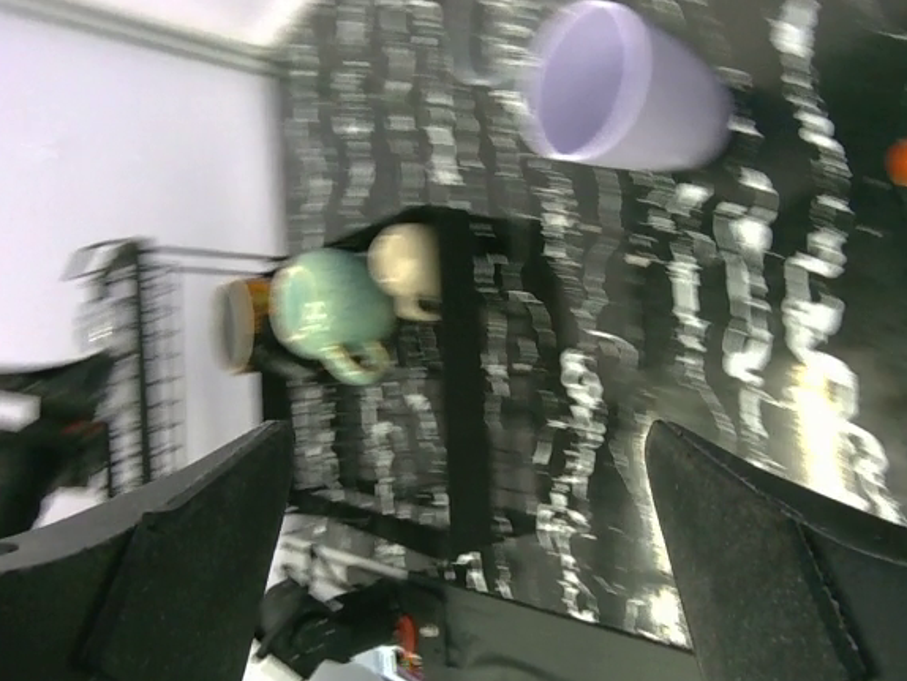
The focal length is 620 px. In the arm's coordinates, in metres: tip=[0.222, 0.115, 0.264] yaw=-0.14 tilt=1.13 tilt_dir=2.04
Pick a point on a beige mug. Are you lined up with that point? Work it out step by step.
Beige mug: pixel (403, 267)
Spot straight below the gripper: (860, 378)
Gap right in the picture ≈ -0.308 m
Gap up in the picture ≈ 0.077 m
Picture right, in the arm's axes = (cos(yaw), sin(yaw)) = (cos(-0.14), sin(-0.14)) = (0.990, -0.140)
Picture up, in the arm's axes = (-sin(yaw), cos(yaw)) = (0.140, 0.990)
Move = gap right × picture right + gap up × picture up = -0.308 × (0.990, -0.140) + 0.077 × (0.140, 0.990) = (-0.294, 0.119) m
Target = tip + move = (0.222, 0.115) + (-0.294, 0.119) = (-0.072, 0.234) m
Distance to move = √((-0.294)² + 0.119²) = 0.317 m
Lined up (within 0.02 m)? 0.317 ≥ 0.02, so no
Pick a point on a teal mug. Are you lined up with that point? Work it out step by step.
Teal mug: pixel (331, 315)
Spot straight below the gripper: (860, 378)
Gap right in the picture ≈ -0.402 m
Gap up in the picture ≈ 0.041 m
Picture right, in the arm's axes = (cos(yaw), sin(yaw)) = (cos(-0.14), sin(-0.14)) = (0.990, -0.140)
Picture up, in the arm's axes = (-sin(yaw), cos(yaw)) = (0.140, 0.990)
Move = gap right × picture right + gap up × picture up = -0.402 × (0.990, -0.140) + 0.041 × (0.140, 0.990) = (-0.392, 0.097) m
Target = tip + move = (0.222, 0.115) + (-0.392, 0.097) = (-0.170, 0.212) m
Distance to move = √((-0.392)² + 0.097²) = 0.404 m
Lined up (within 0.02 m)? 0.404 ≥ 0.02, so no
